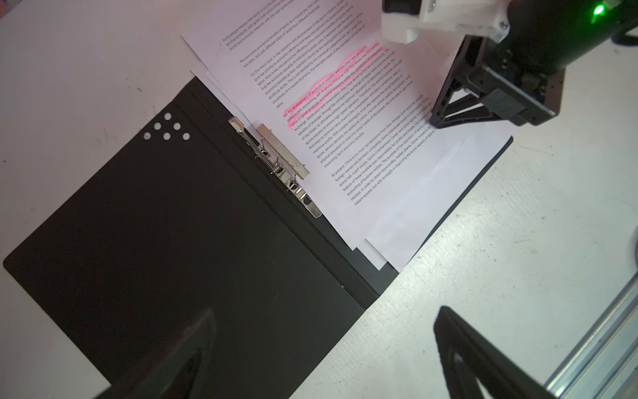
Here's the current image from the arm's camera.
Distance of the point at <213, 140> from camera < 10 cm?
nope
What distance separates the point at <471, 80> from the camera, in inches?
6.4 in from the camera.
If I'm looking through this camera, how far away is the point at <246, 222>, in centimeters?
Somewhere near 24.3 cm.
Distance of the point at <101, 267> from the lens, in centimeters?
The point at <101, 267> sits about 23.5 cm away.
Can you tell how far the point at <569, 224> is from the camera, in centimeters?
The point at <569, 224> sits about 25.8 cm away.
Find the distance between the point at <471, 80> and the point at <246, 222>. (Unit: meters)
Straight line: 0.232 m.
